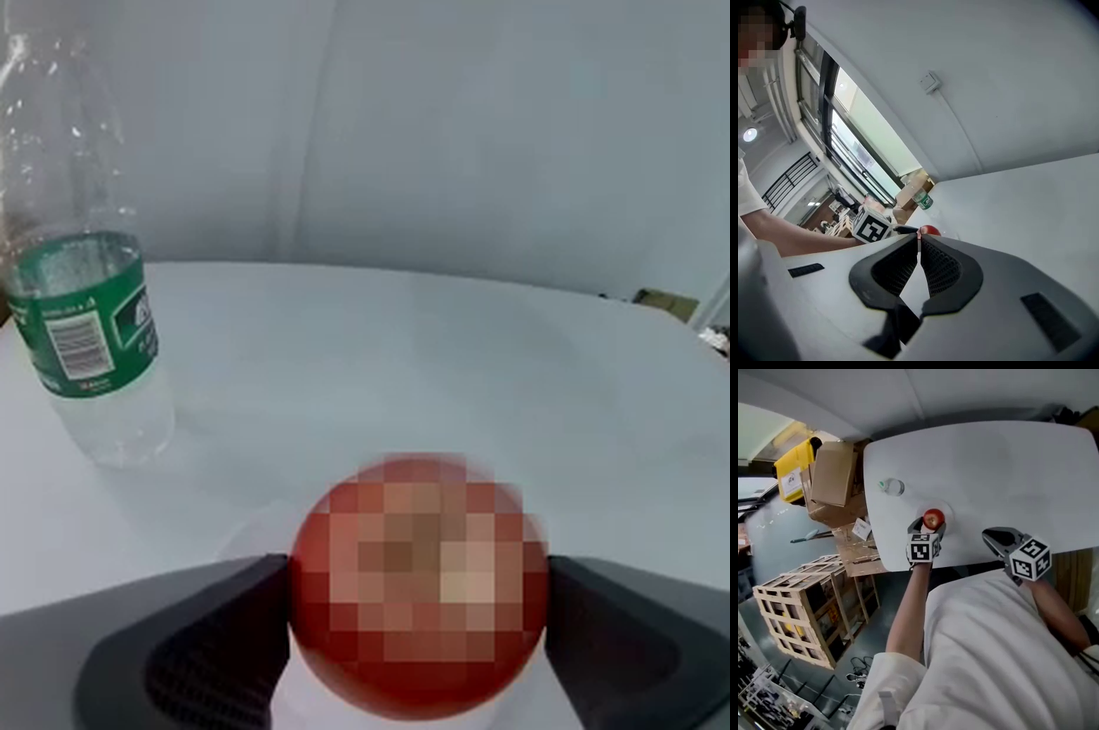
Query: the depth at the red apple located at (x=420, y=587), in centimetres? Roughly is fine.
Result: The camera is 7 cm from the red apple located at (x=420, y=587).
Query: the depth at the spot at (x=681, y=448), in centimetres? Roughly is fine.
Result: The camera is 28 cm from the spot at (x=681, y=448).
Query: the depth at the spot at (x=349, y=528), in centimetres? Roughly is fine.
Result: The camera is 8 cm from the spot at (x=349, y=528).
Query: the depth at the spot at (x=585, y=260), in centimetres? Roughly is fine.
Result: The camera is 72 cm from the spot at (x=585, y=260).
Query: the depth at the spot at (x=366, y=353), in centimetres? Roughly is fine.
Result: The camera is 31 cm from the spot at (x=366, y=353).
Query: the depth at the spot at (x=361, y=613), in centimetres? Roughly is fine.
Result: The camera is 7 cm from the spot at (x=361, y=613).
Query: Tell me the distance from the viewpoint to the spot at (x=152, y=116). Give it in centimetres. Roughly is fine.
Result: Approximately 33 cm.
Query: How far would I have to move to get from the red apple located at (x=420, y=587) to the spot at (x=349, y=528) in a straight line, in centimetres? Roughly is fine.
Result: They're about 2 cm apart.
